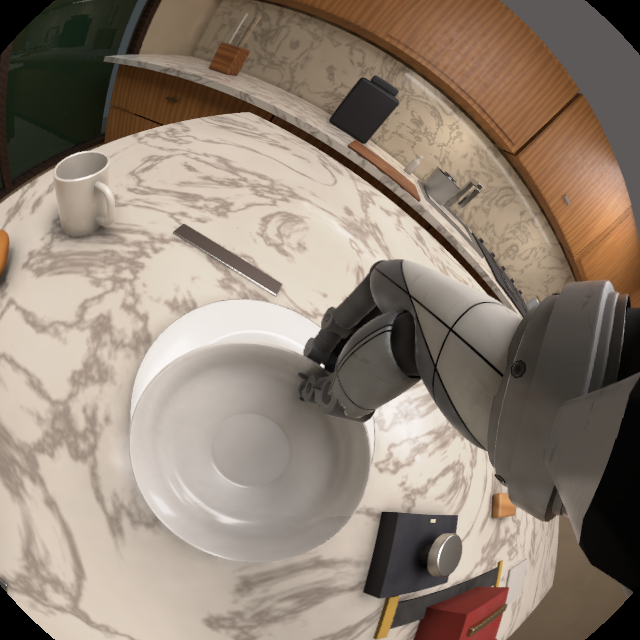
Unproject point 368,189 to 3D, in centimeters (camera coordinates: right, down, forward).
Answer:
(18.5, -49.8, 85.5)

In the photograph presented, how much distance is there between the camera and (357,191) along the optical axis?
771 millimetres

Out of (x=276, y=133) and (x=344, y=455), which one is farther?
(x=276, y=133)

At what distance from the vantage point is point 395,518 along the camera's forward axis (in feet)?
0.746

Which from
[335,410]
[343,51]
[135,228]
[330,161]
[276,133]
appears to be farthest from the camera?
[343,51]

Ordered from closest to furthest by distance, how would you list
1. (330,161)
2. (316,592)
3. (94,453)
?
(94,453)
(316,592)
(330,161)

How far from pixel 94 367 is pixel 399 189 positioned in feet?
4.128

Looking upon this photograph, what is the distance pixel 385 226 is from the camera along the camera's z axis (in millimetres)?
722

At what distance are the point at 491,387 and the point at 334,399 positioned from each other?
2.93 inches

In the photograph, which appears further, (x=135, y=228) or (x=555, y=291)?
(x=555, y=291)

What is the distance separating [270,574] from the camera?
6.02 inches

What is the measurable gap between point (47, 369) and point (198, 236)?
0.264m

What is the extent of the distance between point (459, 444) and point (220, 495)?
1.438ft

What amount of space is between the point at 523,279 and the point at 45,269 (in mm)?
3179

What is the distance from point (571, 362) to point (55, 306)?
0.362 meters

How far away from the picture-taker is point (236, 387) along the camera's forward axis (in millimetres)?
187

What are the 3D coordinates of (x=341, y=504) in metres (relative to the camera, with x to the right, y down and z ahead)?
(0.017, 0.148, 0.162)

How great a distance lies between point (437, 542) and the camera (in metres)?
0.195

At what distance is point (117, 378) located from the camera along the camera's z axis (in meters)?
0.182

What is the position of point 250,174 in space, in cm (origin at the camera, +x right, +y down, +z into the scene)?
(-15.6, -32.7, 48.2)

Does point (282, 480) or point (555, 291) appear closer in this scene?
point (282, 480)

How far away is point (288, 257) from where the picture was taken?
1.318ft

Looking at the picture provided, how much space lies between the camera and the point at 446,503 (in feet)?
1.006
